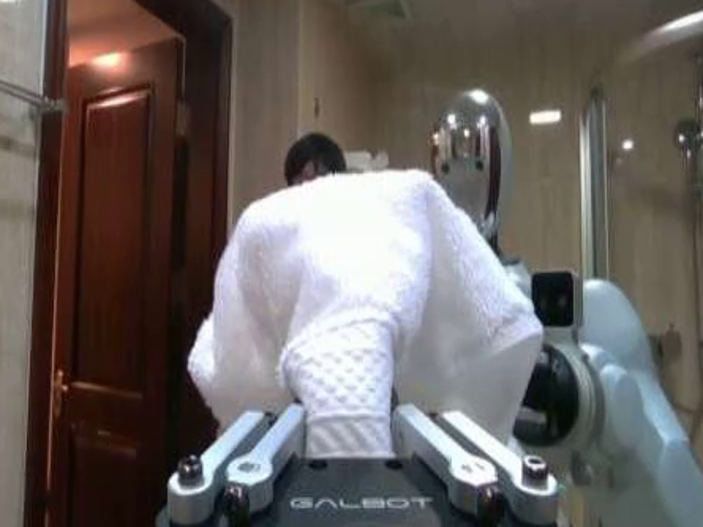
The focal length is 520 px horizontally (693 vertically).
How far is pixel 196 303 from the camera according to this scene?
1866 mm

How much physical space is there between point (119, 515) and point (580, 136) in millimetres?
2308

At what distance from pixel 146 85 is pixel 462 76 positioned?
1.585 meters

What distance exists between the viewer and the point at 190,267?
1.877 meters

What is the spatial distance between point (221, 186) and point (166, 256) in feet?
0.970

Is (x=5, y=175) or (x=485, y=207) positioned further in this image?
(x=5, y=175)

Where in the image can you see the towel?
(360, 295)

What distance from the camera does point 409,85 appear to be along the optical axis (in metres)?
2.725

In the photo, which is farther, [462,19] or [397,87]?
[397,87]

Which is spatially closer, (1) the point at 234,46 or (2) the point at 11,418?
(2) the point at 11,418

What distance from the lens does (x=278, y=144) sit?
1891 millimetres

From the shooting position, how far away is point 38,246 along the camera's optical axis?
118.6 centimetres

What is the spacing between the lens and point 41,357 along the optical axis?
3.923ft

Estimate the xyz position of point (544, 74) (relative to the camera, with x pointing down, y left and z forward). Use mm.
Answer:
(-699, -944, 2515)

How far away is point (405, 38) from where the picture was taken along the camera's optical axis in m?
2.534

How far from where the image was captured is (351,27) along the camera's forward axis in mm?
2367

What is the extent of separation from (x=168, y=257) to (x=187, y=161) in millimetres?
286

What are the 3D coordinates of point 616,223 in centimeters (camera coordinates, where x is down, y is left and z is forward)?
(-13.3, -113.5, 223.6)
